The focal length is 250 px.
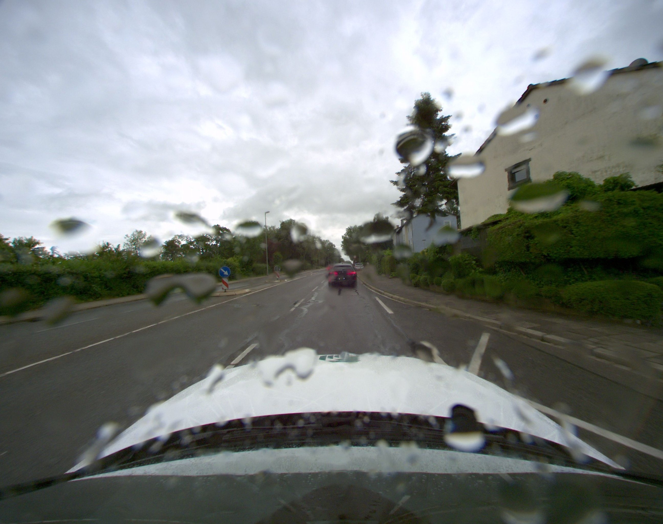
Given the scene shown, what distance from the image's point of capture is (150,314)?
8326 millimetres

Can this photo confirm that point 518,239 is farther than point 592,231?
Yes

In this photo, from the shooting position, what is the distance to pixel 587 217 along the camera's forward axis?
5.92 meters

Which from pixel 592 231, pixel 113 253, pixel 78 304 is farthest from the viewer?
pixel 113 253

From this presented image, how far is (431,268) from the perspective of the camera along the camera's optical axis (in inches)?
463

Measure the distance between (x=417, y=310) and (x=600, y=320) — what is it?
3915 mm

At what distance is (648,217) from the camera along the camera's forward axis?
5.71 meters

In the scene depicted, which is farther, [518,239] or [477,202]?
[477,202]

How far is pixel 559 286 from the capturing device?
22.2 feet

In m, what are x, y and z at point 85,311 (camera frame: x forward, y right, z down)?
(10.71, -10.82, 2.17)

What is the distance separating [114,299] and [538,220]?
19889mm

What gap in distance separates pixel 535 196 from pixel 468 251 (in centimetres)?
300

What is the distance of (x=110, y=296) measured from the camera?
574 inches

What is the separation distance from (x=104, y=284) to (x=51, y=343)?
1192cm

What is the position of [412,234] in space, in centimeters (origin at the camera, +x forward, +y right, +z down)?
(4768, 1472, -490)

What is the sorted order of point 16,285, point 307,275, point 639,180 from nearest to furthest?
1. point 639,180
2. point 16,285
3. point 307,275

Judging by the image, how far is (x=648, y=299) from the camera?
4.87 metres

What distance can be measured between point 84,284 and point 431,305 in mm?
17321

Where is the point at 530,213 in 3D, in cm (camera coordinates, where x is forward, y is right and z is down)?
(735, 576, -137)

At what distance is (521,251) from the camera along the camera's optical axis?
701 centimetres

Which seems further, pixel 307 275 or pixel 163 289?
pixel 307 275

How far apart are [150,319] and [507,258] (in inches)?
421

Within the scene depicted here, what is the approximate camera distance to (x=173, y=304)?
10.6 m
